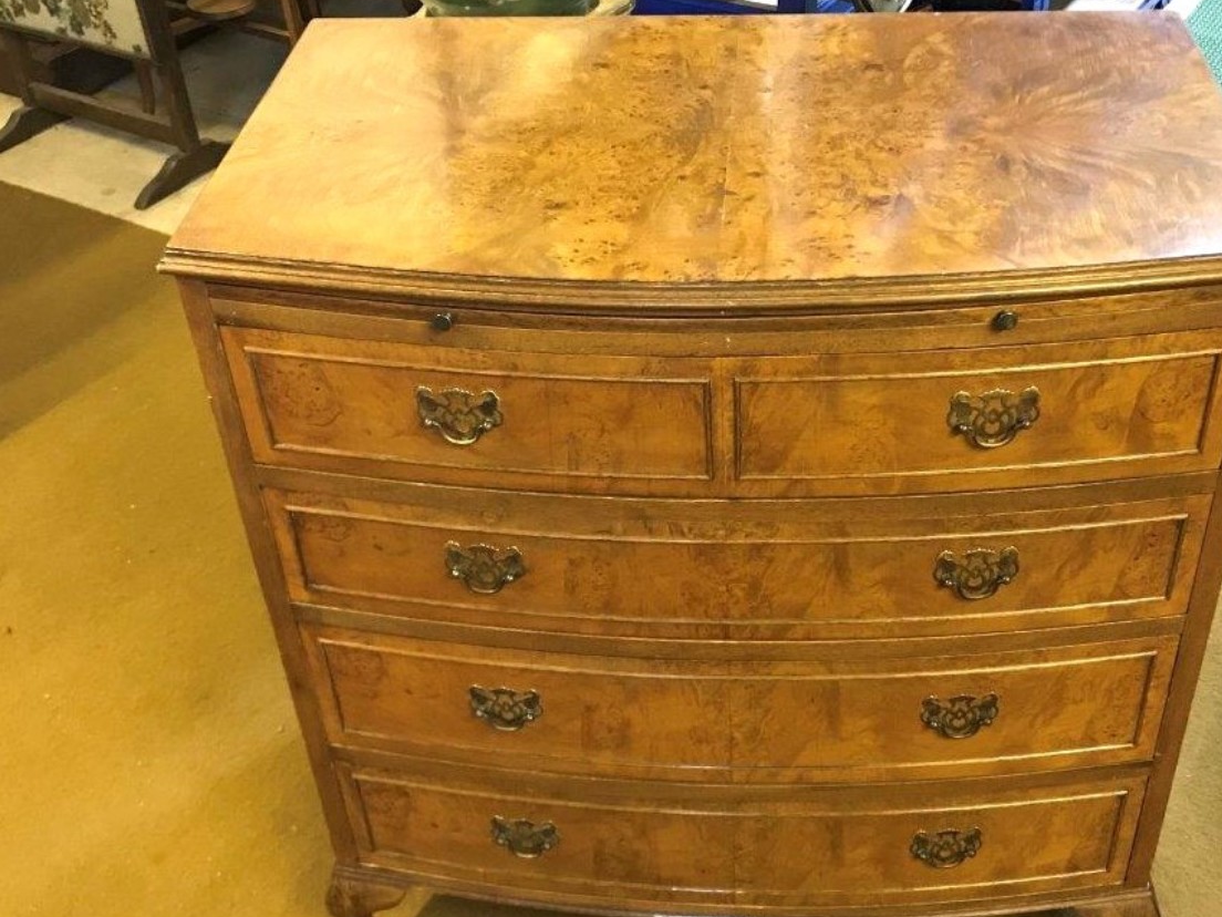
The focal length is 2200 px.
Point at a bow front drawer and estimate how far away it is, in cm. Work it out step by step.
Position in the image: (741, 566)
Edges: (288, 558), (1194, 566)
Span in the image = √((1194 − 288)² + (566 − 558)²) = 906 px
Actual span ≈ 69.2 cm
Distance from the camera = focal length × actual span / span in the image = 2200 × 69.2 / 906 = 168.0 cm
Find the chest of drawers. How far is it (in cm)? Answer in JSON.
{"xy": [743, 454], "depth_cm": 159.7}
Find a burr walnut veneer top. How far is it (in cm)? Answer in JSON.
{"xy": [743, 162], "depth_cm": 163.0}
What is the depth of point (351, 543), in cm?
169.7
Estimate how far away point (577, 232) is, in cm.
155.6
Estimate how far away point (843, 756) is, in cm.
179.8
